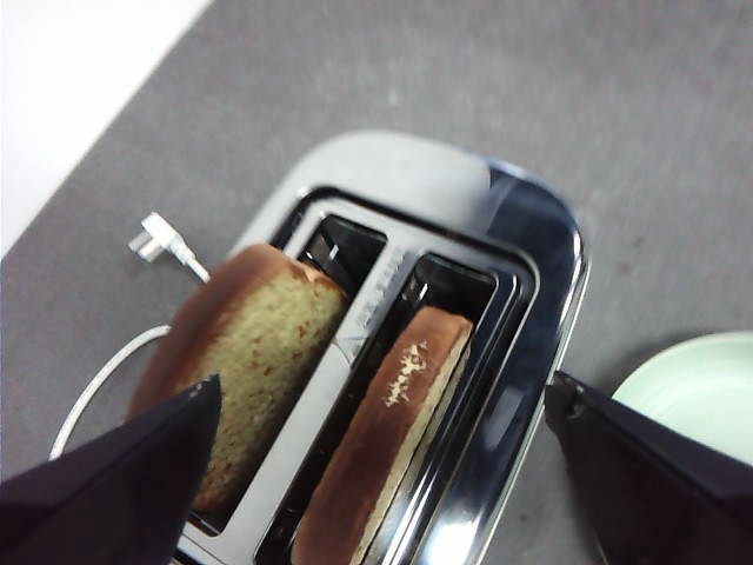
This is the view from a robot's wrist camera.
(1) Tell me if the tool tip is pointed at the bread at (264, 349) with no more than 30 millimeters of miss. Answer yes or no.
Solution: no
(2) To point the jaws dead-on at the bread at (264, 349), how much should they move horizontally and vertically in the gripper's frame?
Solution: left 49 millimeters, then down 30 millimeters
